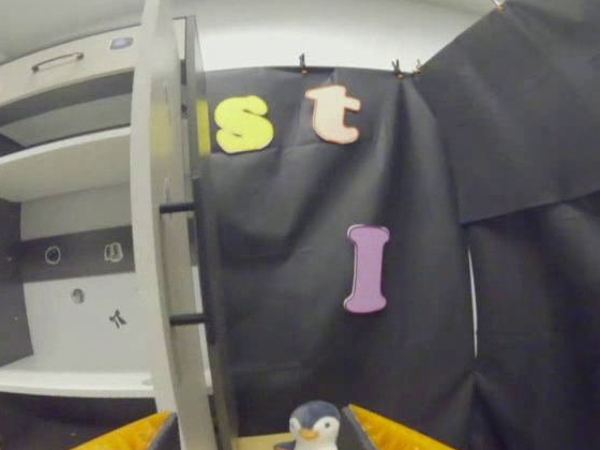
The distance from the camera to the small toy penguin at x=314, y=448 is 53 cm.
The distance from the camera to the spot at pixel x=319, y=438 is 52 cm.
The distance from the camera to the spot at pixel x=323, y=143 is 108 cm.
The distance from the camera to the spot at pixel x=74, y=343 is 64 cm.
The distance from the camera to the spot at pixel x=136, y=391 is 41 cm.
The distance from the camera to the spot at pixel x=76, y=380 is 44 cm.
